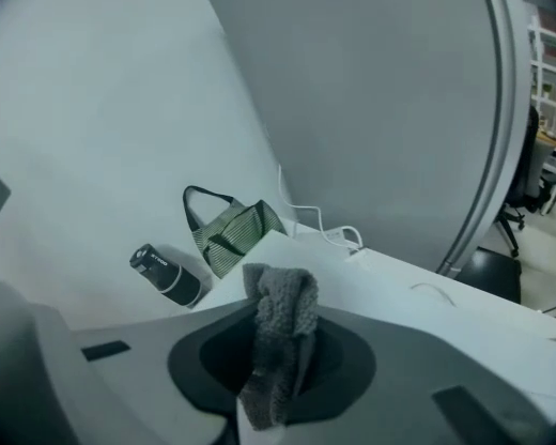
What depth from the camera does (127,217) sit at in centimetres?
30.6

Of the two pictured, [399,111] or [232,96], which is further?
[232,96]

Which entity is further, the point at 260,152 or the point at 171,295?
the point at 260,152

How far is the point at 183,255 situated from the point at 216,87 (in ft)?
1.541

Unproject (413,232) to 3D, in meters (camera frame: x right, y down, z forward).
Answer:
(0.341, 0.027, 0.339)

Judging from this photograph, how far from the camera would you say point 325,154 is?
0.349m

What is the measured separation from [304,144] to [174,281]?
449mm

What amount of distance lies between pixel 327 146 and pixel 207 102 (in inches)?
12.68

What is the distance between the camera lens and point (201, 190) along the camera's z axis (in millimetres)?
408

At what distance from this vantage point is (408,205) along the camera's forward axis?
0.998ft

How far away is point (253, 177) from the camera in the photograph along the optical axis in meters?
0.498

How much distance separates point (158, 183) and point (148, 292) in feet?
0.993

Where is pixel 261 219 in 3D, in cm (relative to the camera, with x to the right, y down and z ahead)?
(-3.9, -0.6, 37.3)

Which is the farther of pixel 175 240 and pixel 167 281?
pixel 175 240

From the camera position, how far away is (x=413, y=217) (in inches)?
12.37

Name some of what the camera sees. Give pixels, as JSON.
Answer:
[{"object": "grey cloth", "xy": [280, 317]}]

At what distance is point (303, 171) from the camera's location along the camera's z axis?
422 mm

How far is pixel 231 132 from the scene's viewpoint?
40.7 cm
